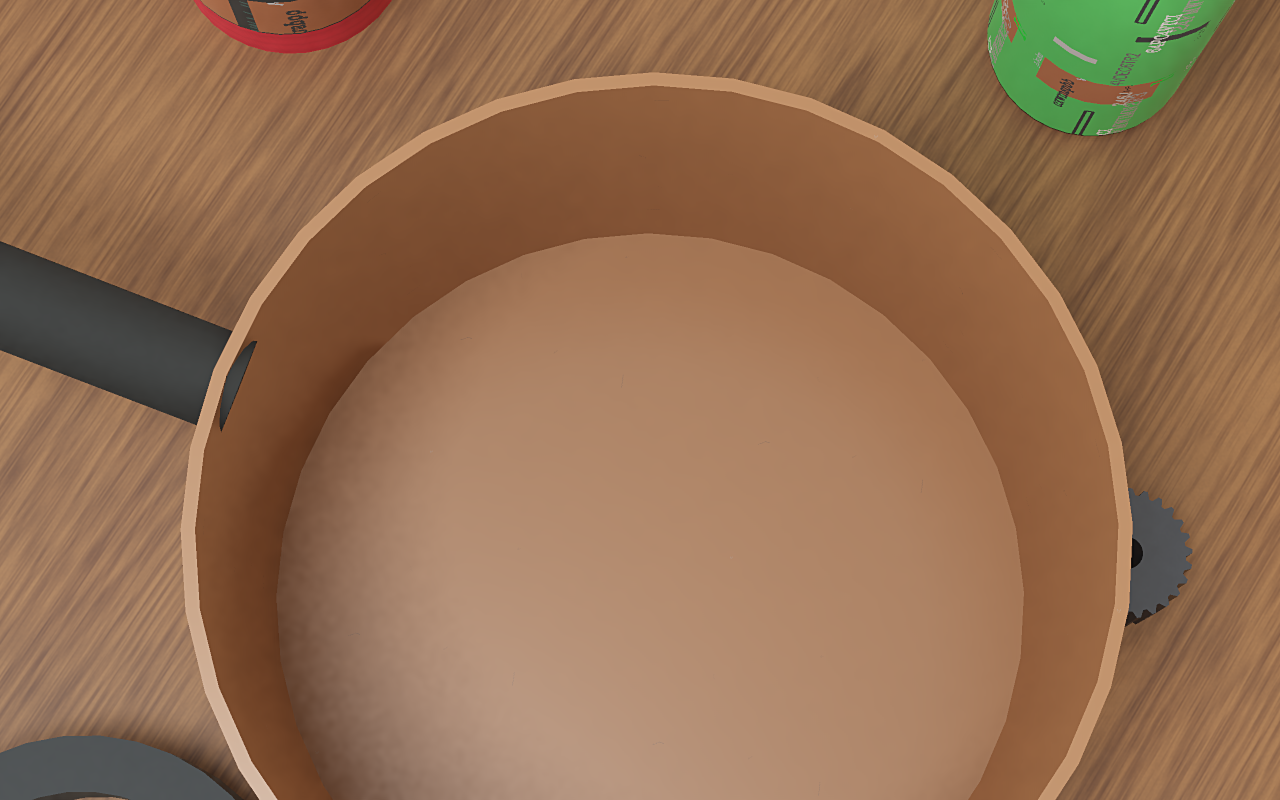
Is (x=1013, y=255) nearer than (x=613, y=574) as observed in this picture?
Yes

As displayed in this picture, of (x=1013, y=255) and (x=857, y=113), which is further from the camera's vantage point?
(x=857, y=113)

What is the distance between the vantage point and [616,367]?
0.672 metres

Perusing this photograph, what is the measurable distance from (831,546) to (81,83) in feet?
0.757

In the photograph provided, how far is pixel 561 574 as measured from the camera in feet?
2.169

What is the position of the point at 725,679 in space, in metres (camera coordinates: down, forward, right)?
(0.070, 0.656, 0.021)

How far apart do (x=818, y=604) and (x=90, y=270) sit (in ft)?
0.678

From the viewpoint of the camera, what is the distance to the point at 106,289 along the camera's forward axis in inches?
22.05

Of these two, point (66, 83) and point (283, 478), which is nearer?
point (283, 478)

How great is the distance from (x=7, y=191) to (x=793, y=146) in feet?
0.717

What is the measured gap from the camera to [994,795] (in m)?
0.609

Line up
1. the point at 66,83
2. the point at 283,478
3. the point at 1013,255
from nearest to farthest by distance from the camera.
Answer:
1. the point at 1013,255
2. the point at 283,478
3. the point at 66,83

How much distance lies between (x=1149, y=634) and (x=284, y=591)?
0.716 ft

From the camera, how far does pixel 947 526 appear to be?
66.4cm

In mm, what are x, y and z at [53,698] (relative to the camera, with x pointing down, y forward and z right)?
(75, 658, -147)

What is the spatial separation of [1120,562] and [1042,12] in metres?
0.148

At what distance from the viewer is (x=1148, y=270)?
0.683m

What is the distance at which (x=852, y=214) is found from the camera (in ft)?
2.038

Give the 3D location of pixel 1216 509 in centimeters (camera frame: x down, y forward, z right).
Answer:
(2.8, 67.0, 14.7)

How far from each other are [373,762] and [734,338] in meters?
0.141

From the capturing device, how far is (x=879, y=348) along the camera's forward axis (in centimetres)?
67.4

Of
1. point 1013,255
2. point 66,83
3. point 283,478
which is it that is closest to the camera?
point 1013,255

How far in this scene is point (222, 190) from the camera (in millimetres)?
685
